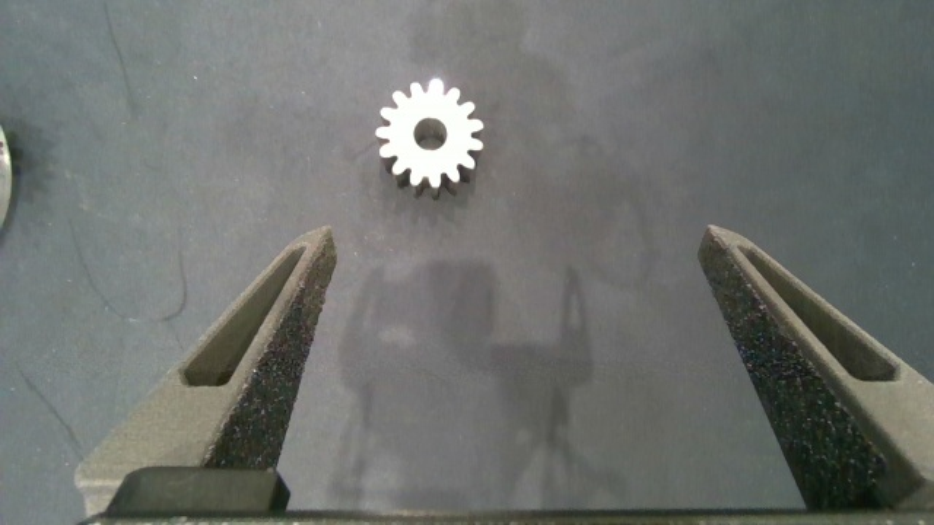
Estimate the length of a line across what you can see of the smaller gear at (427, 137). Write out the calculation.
Physical span ≈ 5.5 cm
Endpoints: (402, 185), (455, 88)
Apparent span = √((455 − 402)² + (185 − 88)²) = 111 px
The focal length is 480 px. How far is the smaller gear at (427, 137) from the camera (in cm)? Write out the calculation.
Distance from the camera = focal length × physical span / apparent span = 480 × 5.5 / 111 = 23.8 cm
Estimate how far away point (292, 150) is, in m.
0.244
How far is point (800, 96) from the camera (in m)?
0.272
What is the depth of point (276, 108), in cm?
24.3
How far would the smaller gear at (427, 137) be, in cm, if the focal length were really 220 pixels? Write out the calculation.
Distance from the camera = focal length × physical span / apparent span = 220 × 5.5 / 111 = 10.9 cm
